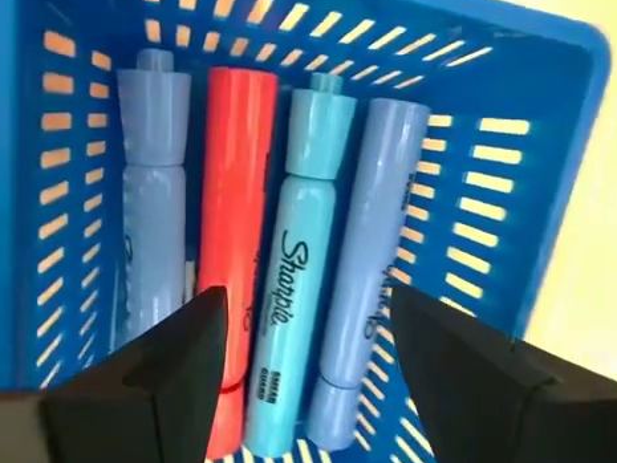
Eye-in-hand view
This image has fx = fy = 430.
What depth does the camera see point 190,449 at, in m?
I'd estimate 0.073 m.
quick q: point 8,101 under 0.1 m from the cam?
Yes
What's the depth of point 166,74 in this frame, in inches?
4.0 in, roughly.
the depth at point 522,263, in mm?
Roughly 102 mm.
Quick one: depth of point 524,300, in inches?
Maybe 4.0 in.
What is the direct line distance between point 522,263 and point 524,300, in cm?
About 0.8 cm.
